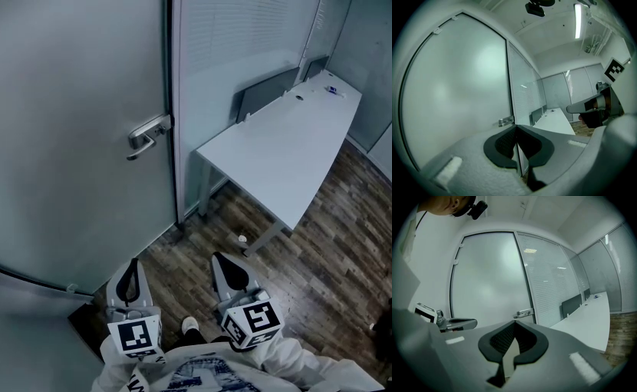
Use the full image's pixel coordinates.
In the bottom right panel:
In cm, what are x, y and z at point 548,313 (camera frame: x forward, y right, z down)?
(61.5, 38.8, 24.9)

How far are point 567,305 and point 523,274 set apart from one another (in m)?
0.766

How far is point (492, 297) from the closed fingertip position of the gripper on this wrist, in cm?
46.5

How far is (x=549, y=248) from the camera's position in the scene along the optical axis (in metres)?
0.862

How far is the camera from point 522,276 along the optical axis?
62.6 cm

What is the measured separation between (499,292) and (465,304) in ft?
1.188

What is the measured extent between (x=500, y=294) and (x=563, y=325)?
2.488ft

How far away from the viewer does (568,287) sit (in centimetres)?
77.9

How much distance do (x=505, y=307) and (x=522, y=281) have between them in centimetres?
31.8

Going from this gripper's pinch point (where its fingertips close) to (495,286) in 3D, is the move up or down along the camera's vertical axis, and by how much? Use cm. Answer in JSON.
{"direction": "up", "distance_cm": 11.1}

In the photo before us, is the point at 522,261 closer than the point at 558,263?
Yes

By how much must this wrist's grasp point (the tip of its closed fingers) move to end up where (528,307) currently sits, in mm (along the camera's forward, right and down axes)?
(475, 147, 104)

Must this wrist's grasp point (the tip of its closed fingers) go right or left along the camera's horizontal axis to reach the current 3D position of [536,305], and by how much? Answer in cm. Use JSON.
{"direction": "right", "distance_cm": 22.9}

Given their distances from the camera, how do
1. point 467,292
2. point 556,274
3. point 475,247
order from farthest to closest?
1. point 556,274
2. point 475,247
3. point 467,292

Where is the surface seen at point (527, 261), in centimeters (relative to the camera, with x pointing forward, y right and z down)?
(67.0, 15.5, -38.8)

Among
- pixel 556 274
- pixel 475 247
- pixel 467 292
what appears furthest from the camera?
pixel 556 274

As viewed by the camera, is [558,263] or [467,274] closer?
[467,274]

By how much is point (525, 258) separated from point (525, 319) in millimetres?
711

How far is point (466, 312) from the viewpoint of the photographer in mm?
440

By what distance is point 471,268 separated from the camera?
51.6 cm

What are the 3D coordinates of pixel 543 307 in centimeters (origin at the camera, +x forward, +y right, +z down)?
(61.5, 32.6, 16.9)

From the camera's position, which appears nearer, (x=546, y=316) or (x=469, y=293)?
(x=469, y=293)

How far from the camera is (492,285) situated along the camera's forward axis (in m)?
0.539

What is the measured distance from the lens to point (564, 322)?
0.519 metres

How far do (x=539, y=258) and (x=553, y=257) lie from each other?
0.348 m

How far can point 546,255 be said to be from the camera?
2.583 ft

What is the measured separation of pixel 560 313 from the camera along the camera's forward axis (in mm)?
654
